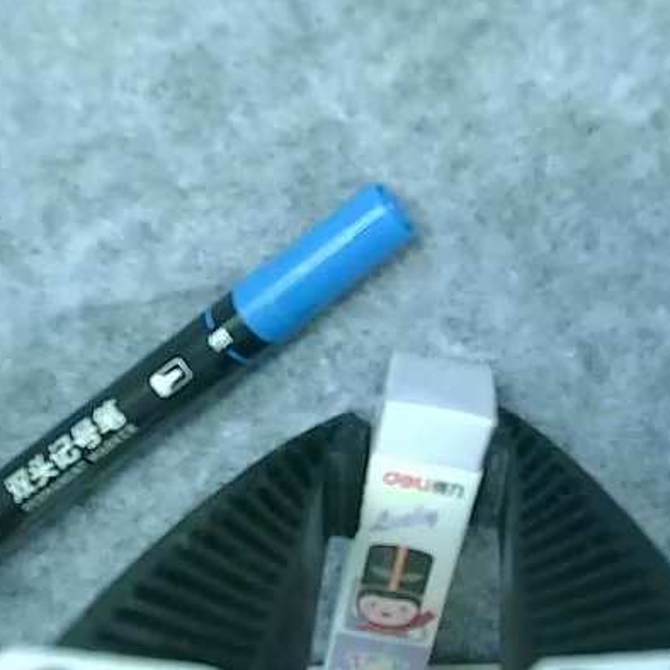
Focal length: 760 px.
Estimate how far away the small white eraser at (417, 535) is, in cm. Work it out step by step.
Real size ~ 1.4 cm
Opposite edges: (359, 522), (460, 545)
Apparent size = sqrt((460 - 359)**2 + (545 - 522)**2) = 104 px
Distance = focal length * real size / apparent size = 760 * 1.4 / 104 = 10.2 cm
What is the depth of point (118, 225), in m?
0.108
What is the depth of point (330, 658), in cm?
11.7
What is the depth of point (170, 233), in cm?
10.8
